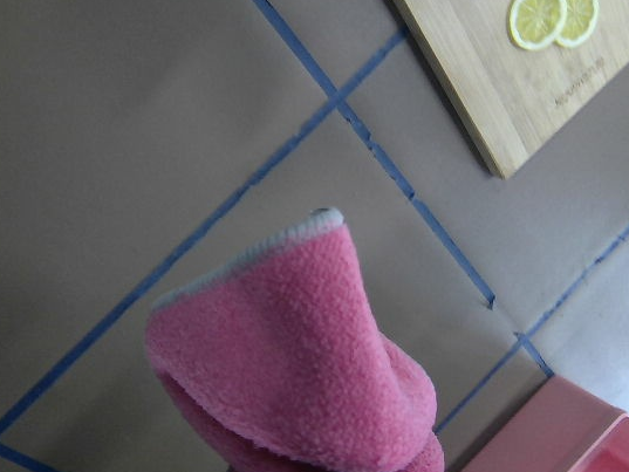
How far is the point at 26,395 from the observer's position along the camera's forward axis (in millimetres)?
433

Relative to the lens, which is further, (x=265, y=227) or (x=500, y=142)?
(x=500, y=142)

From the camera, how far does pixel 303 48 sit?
429 millimetres

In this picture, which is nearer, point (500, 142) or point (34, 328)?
point (34, 328)

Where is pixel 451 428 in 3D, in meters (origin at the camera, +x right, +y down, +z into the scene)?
(0.165, 0.231, 0.657)

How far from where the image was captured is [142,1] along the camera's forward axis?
37.3 cm

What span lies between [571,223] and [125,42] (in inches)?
19.73

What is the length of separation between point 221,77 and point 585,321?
0.550m

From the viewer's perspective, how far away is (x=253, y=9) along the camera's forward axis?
15.92 inches

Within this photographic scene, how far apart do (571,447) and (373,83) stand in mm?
474

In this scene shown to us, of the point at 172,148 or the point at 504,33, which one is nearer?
the point at 172,148

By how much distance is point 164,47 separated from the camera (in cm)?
38.9

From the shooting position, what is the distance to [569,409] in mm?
654

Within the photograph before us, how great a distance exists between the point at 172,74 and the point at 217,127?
0.051 metres

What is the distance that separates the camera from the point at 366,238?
514mm

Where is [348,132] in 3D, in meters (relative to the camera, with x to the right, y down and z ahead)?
(0.029, -0.089, 0.469)

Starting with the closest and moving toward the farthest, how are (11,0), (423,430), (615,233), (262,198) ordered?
(423,430) < (11,0) < (262,198) < (615,233)

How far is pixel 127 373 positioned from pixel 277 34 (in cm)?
30.3

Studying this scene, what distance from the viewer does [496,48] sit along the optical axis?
48.1 centimetres

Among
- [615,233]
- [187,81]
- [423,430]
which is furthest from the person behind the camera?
[615,233]

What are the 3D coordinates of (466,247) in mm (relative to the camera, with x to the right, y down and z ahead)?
(159, 12, 567)

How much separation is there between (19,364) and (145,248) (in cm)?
13.0

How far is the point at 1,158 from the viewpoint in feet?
1.219
